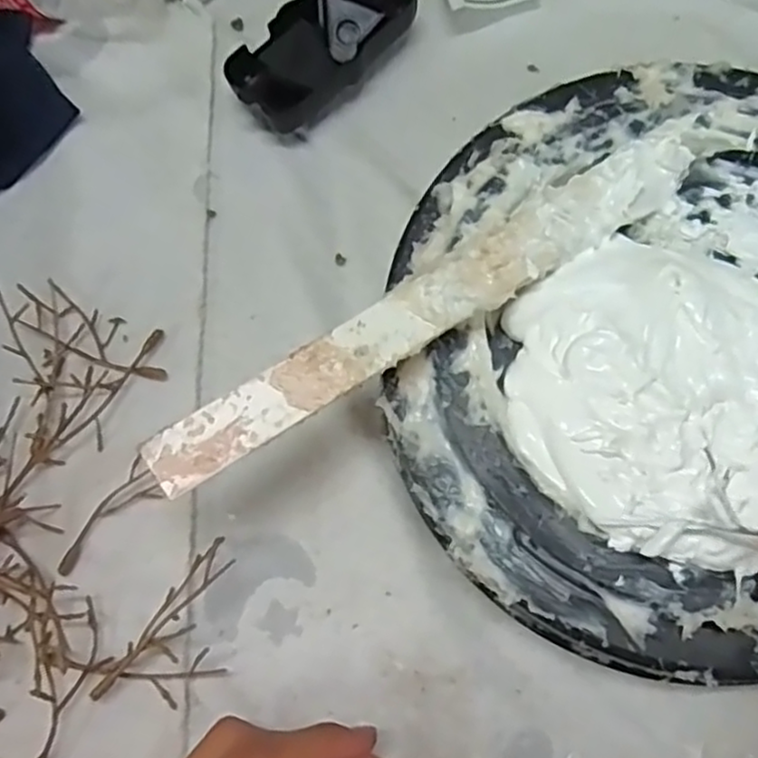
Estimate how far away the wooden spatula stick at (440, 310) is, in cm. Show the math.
Edges: (155, 477), (687, 147)
Physical size ≈ 25.7 cm
Size in pixels = √((687 − 155)² + (477 − 147)²) = 626 px
Focal length ≈ 700 px
Depth = focal length × physical size ÷ size in pixels = 700 × 25.7 ÷ 626 = 28.7 cm
